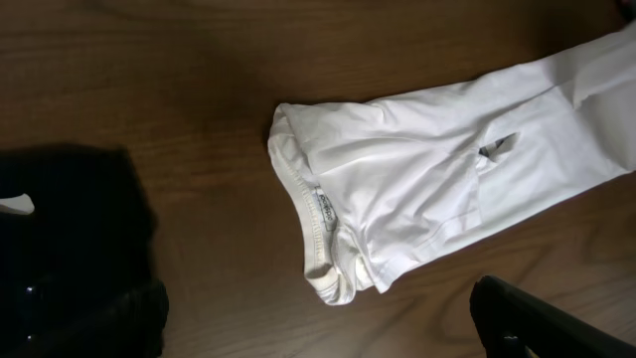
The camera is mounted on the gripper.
Q1. How far away from the viewer does pixel (550, 278) sit? Report lengths in meters.
A1. Approximately 0.406 m.

Q2. please estimate depth for pixel (333, 102)
Report lengths in meters.
A2. Estimated at 0.399 m.

Q3. Is pixel (570, 146) located more distant from the camera compared to the shirt at (427, 189)? True or false?
A3. true

Q4. Pixel (375, 237) — depth? Report lengths in meters.
A4. 0.358 m.

